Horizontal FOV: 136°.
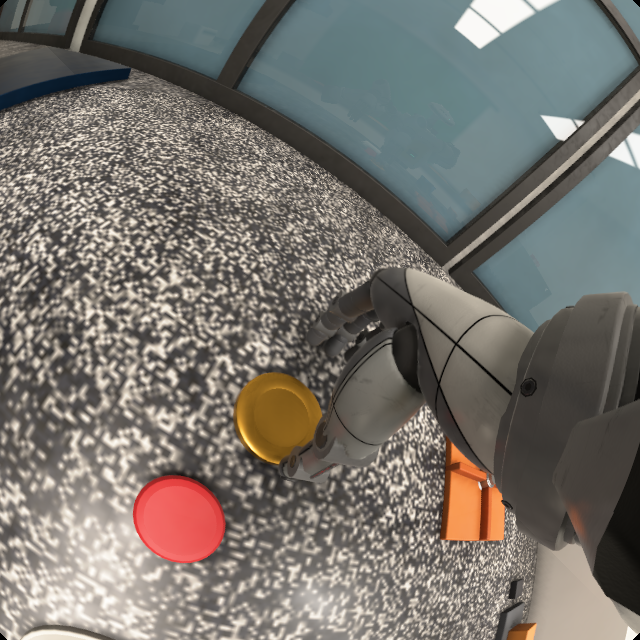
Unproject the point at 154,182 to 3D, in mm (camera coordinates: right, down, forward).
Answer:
(-184, -153, 233)

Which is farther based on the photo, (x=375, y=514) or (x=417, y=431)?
(x=417, y=431)

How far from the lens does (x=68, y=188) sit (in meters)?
0.16

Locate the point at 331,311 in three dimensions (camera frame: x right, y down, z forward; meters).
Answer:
(0.008, -0.006, 0.184)

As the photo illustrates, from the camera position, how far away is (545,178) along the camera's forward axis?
1.259 feet

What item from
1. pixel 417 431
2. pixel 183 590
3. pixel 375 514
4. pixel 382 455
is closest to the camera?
pixel 183 590

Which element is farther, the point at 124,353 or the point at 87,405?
the point at 124,353

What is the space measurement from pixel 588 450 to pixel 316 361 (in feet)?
0.74

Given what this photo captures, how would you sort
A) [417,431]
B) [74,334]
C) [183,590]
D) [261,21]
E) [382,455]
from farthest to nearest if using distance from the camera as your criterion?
[261,21]
[417,431]
[382,455]
[74,334]
[183,590]

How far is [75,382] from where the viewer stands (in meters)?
0.11

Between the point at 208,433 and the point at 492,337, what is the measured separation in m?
0.16

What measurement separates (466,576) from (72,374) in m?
0.43

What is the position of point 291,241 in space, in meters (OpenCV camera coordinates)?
(-0.034, -0.094, 0.312)

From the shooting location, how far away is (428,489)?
8.93 inches

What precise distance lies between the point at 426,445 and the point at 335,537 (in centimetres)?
15.1

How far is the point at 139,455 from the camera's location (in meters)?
0.12

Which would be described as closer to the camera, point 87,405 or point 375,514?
point 87,405

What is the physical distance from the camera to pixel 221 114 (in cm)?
42.8

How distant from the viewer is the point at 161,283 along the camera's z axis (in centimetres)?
18.7

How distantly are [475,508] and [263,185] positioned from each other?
516 mm

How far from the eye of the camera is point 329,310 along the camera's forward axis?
187mm

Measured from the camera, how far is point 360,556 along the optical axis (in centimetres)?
15.3
